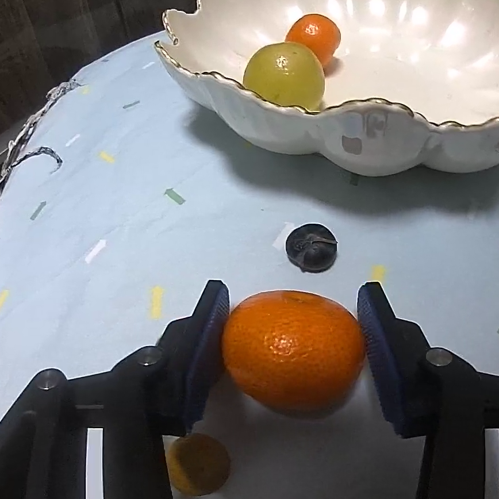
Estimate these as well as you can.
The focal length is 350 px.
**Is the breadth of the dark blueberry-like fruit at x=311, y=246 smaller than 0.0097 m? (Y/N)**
N.

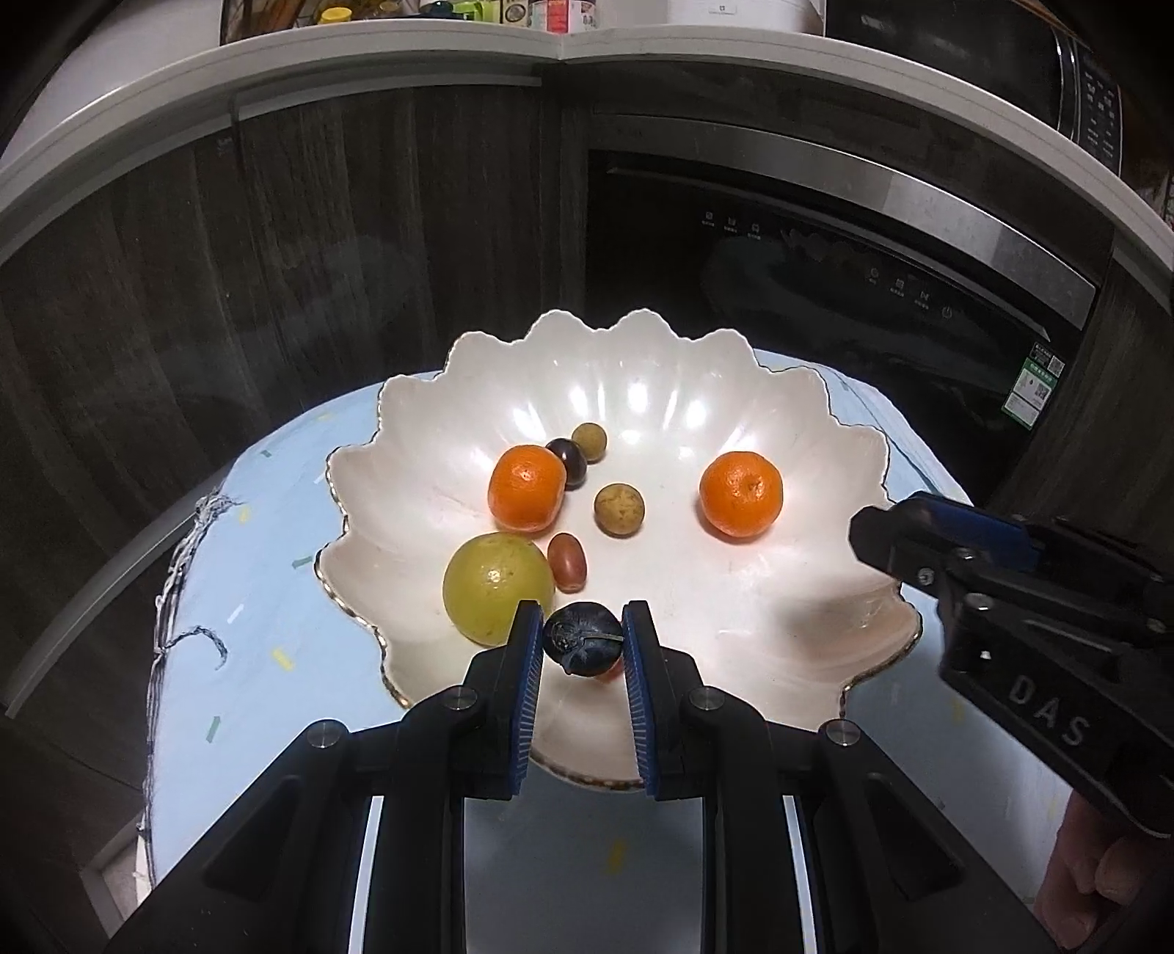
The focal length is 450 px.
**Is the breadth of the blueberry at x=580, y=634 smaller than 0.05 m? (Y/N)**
Y.

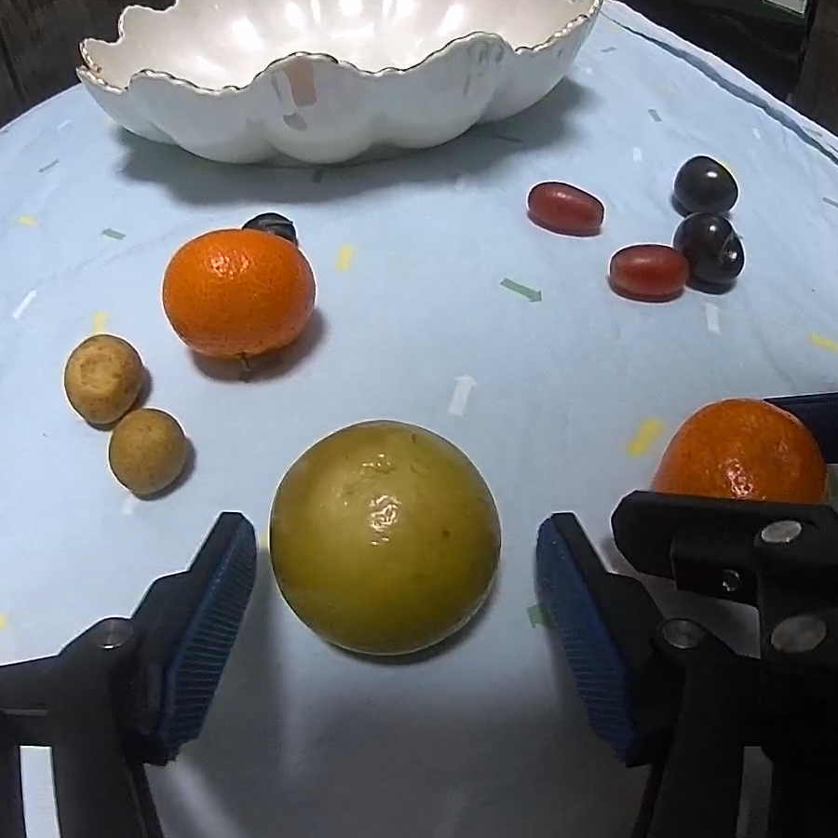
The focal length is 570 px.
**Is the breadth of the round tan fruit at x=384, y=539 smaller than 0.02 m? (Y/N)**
N.

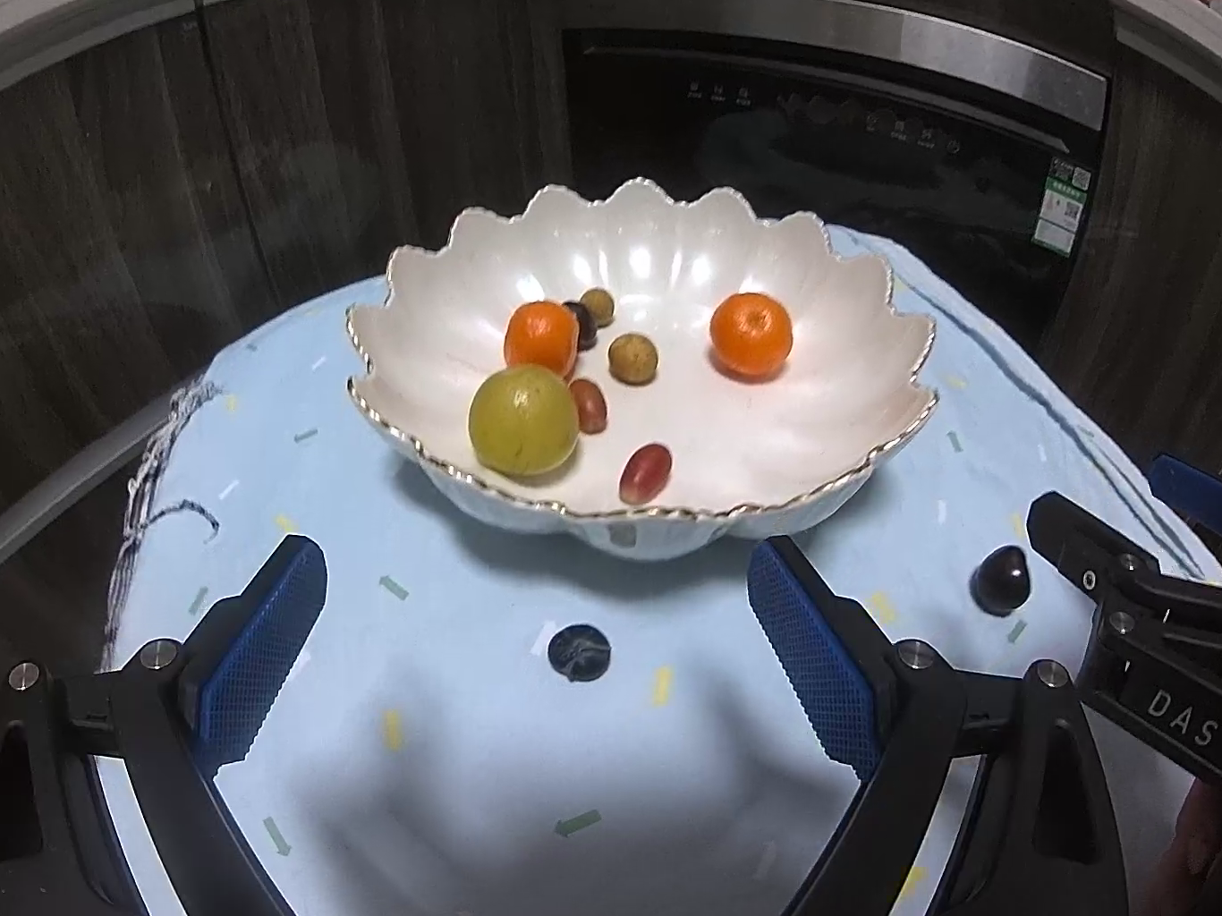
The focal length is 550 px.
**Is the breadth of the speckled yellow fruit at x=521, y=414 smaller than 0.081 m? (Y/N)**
Y.

